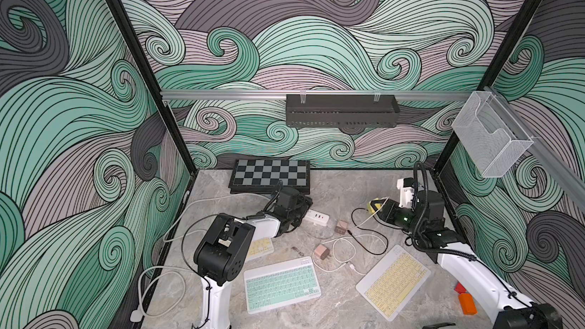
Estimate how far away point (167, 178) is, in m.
1.075
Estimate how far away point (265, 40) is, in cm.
84.8
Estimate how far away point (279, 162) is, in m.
1.226
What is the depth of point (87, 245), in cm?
66.9
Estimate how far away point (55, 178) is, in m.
0.585
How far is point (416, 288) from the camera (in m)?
0.873
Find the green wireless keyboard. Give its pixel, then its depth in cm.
(276, 285), 88.0 cm
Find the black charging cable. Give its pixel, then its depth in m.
(358, 208), 1.086 m
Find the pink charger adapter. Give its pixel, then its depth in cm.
(321, 251), 94.0 cm
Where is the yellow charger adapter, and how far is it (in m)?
(371, 210), 0.822 m
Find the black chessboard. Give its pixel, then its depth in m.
(246, 176), 1.166 m
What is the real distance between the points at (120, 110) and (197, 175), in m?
0.468
